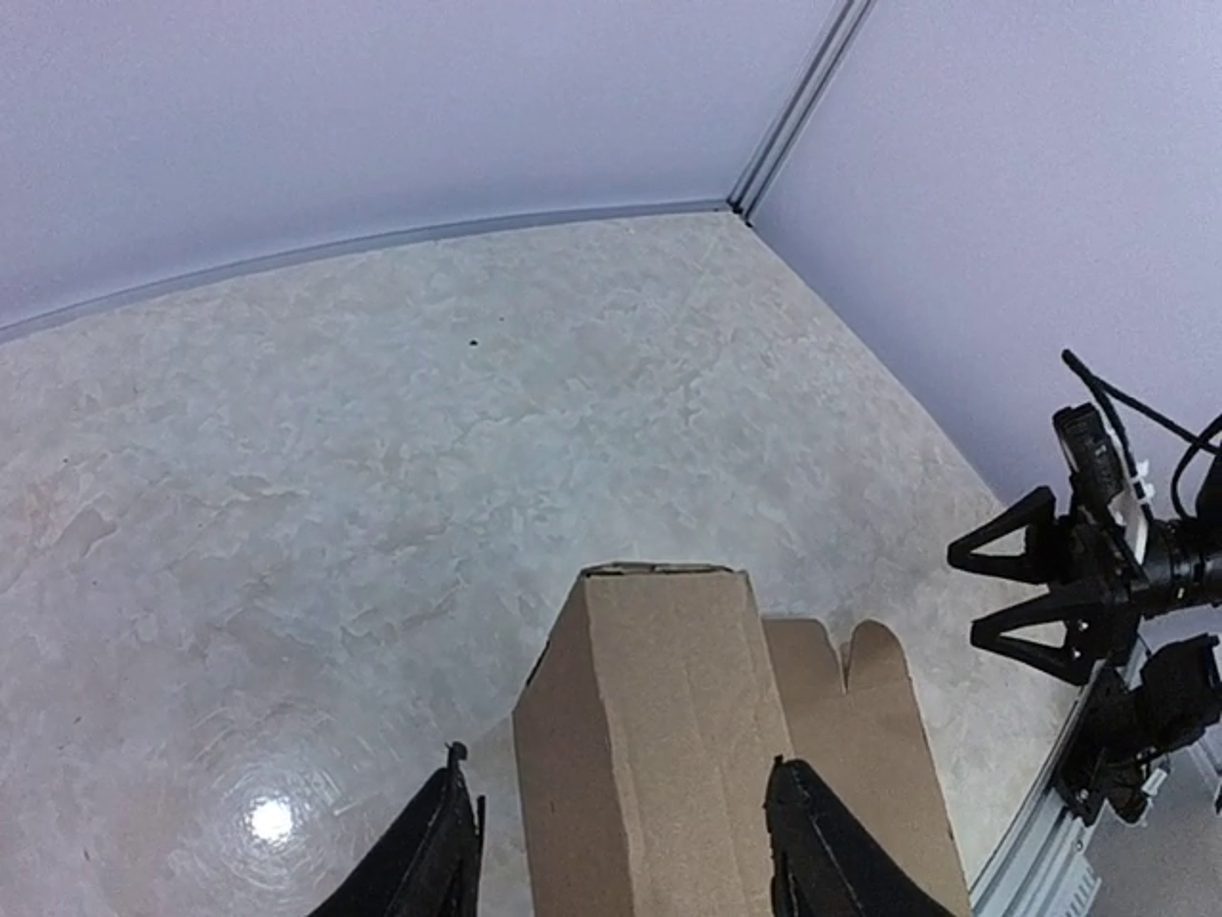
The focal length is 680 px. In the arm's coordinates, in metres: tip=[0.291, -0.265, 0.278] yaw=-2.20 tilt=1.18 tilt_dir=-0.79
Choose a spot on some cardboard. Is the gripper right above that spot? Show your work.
Cardboard: at (652, 734)
Going straight down, the gripper lands at: (434, 884)
Offset right in the picture ≈ 0.044 m
Offset up in the picture ≈ 0.040 m
Picture right, in the arm's axes = (cos(yaw), sin(yaw)) = (cos(-2.20), sin(-2.20)) = (-0.589, -0.808)
Picture up, in the arm's axes = (-sin(yaw), cos(yaw)) = (0.808, -0.589)
Move = offset right × picture right + offset up × picture up = 0.044 × (-0.589, -0.808) + 0.040 × (0.808, -0.589) = (0.006, -0.059) m
New position = tip + move = (0.291, -0.265) + (0.006, -0.059) = (0.297, -0.324) m
Distance to move = √(0.006² + (-0.059)²) = 0.059 m
Lined up (within 0.02 m)? 0.059 ≥ 0.02, so no
